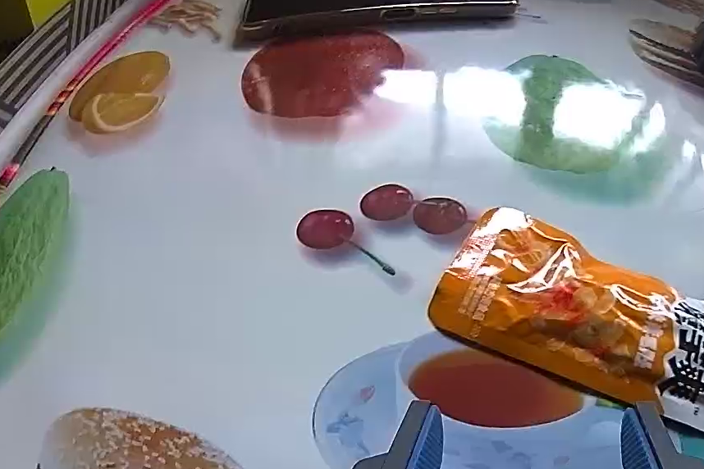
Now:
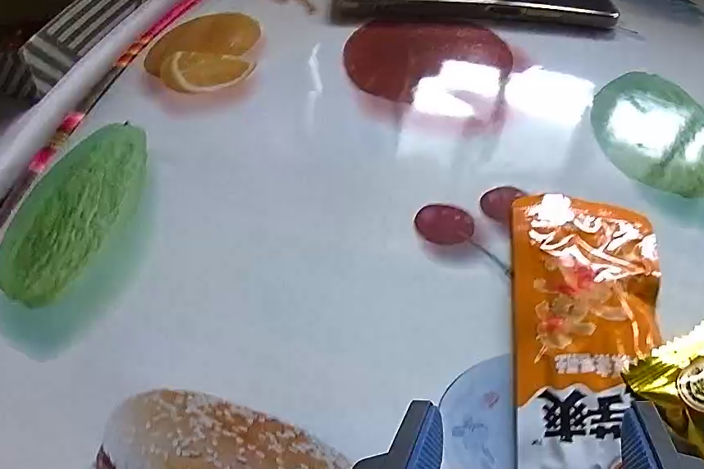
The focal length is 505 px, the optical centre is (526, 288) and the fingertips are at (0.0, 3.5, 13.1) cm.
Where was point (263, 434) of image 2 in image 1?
[163, 441]
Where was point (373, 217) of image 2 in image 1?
[270, 230]
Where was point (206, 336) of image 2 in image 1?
[121, 357]
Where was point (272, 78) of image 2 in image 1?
[179, 109]
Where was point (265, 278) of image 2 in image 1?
[168, 298]
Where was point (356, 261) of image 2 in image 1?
[253, 274]
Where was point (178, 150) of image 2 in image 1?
[96, 188]
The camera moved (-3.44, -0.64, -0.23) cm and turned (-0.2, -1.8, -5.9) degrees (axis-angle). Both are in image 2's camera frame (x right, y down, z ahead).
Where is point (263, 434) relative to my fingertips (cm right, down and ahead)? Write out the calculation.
Match in image 1: (163, 441)
Lens distortion: too large to triangulate
Depth by eye ≈ 12.2 cm
Right of the camera ≈ -7.3 cm
Down from the camera ≈ 4.0 cm
From the fingertips = (right, down, depth) - fingertips = (-7.3, 4.0, 12.2) - (0.0, 3.5, 13.1) = (-7.3, 0.5, -0.9) cm
Between the fingers? no
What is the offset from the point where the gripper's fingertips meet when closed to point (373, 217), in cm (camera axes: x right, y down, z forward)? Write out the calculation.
Match in image 1: (270, 230)
Lens distortion: too large to triangulate
Depth by eye ≈ 16.7 cm
Right of the camera ≈ -5.3 cm
Down from the camera ≈ -2.4 cm
From the fingertips = (right, down, depth) - fingertips = (-5.3, -2.4, 16.7) - (0.0, 3.5, 13.1) = (-5.3, -5.9, 3.6) cm
Between the fingers? no
